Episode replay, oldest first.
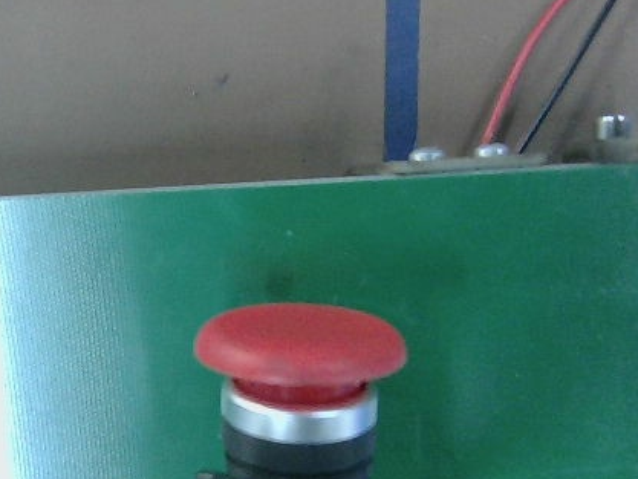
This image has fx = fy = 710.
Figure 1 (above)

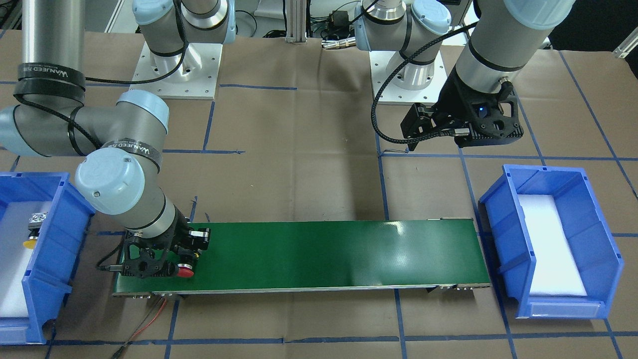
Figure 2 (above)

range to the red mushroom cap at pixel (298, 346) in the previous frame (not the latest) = 13.4 cm.
